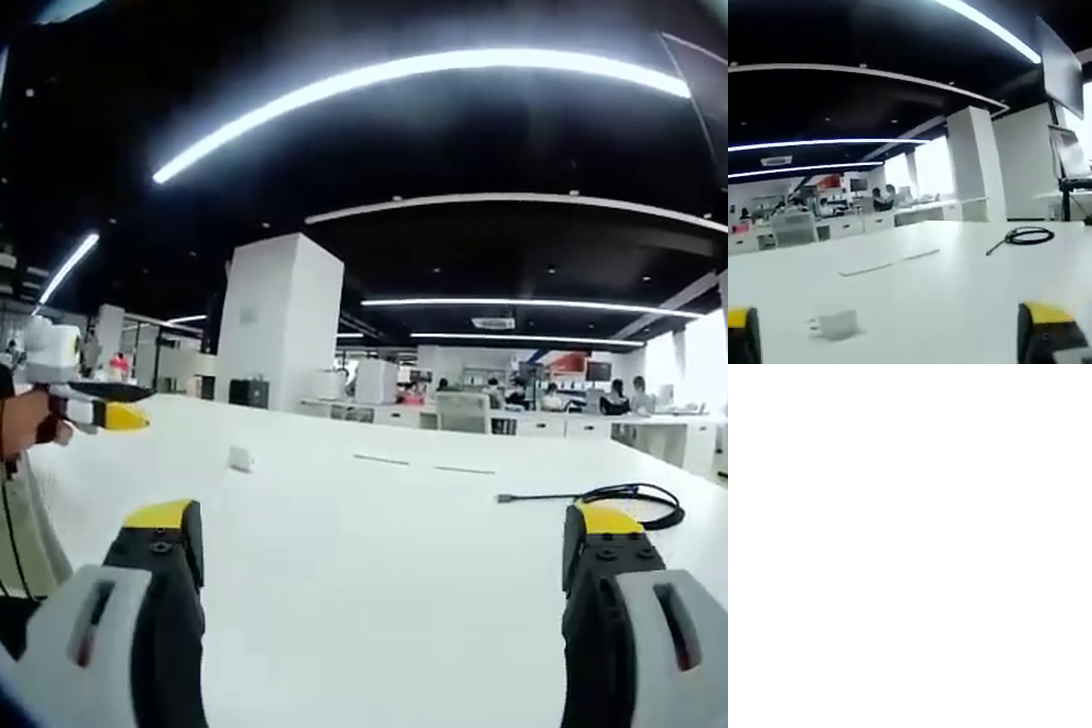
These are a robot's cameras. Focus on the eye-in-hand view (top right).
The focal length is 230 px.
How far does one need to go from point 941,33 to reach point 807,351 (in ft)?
9.99

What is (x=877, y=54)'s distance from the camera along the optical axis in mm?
2612

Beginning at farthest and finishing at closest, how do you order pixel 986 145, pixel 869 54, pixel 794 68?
1. pixel 986 145
2. pixel 869 54
3. pixel 794 68

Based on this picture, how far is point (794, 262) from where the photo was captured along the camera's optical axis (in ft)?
2.16

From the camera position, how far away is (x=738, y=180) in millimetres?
4665

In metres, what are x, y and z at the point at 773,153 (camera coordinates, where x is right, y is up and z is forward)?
(-3.218, 0.742, 4.779)

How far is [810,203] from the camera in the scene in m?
5.47

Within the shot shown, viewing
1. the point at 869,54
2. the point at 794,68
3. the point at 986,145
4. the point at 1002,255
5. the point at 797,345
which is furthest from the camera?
the point at 986,145

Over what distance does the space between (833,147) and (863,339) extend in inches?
221.38

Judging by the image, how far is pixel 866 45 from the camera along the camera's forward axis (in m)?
2.40

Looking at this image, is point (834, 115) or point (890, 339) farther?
point (834, 115)

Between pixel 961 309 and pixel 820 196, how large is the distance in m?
5.82

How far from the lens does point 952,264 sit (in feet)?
1.66

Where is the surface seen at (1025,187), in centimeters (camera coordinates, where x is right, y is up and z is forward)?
(267.0, -7.6, 482.8)

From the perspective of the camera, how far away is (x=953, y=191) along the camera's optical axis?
5.62 m

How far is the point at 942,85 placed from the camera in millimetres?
3600

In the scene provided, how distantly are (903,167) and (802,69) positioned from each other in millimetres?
4092

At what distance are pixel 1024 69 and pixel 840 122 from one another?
3636mm

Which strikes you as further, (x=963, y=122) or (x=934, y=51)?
(x=963, y=122)

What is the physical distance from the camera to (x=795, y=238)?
191.8cm

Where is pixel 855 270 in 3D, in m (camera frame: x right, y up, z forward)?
(-0.134, -0.220, 0.534)

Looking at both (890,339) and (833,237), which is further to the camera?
(833,237)

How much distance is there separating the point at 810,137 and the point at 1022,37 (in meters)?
4.49
